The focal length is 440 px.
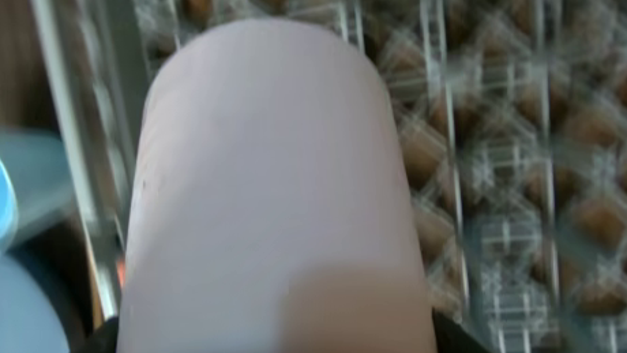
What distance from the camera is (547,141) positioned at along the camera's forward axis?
28.1 cm

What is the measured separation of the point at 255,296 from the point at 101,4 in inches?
10.59

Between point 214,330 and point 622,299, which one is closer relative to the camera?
point 214,330

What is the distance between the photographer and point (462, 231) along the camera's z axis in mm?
299

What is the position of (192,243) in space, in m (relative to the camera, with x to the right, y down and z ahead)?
(-0.021, 0.012, 0.076)

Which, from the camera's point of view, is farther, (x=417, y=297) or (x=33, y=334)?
(x=33, y=334)

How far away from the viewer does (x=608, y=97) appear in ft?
0.901

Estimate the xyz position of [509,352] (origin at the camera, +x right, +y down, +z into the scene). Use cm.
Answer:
(13.2, 11.9, 30.4)

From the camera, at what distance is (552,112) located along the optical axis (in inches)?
11.03

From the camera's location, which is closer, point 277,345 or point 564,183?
point 277,345

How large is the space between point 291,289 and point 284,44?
0.057m

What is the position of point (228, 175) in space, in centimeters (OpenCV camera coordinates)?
(-1.6, 0.0, 8.1)

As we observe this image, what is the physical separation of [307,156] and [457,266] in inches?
9.84

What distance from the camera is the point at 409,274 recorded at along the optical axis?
0.280 feet

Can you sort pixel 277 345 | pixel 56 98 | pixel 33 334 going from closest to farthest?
pixel 277 345 → pixel 56 98 → pixel 33 334

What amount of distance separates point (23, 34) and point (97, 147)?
0.533 feet

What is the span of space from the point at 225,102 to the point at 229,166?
0.016m

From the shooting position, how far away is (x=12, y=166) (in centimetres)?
27.0

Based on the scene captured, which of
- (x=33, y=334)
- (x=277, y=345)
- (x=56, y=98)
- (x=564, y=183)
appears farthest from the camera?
(x=33, y=334)

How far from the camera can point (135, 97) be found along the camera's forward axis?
29.3cm

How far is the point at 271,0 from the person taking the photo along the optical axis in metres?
0.301

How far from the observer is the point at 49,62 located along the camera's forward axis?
9.17 inches

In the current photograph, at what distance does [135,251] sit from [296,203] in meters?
0.034
